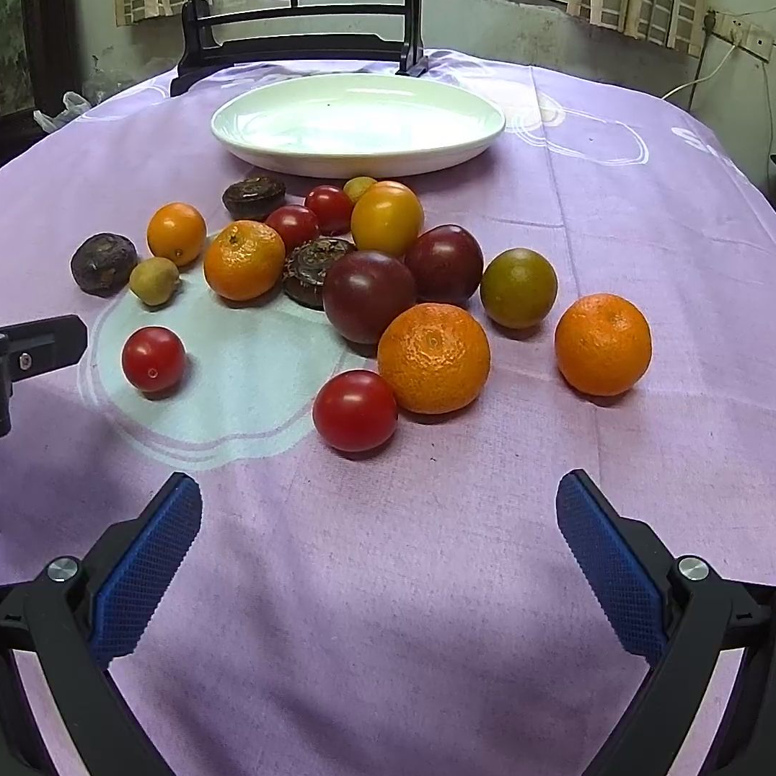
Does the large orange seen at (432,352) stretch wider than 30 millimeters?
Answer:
yes
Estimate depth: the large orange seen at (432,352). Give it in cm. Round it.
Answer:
16 centimeters.
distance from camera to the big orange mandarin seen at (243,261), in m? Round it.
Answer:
It's 0.21 meters away.
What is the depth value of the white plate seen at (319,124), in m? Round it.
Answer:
Roughly 0.39 meters.
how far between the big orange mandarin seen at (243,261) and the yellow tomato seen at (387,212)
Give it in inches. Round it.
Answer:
It comes to 3 inches.
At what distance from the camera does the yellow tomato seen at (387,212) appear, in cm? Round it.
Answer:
It's 21 centimeters away.
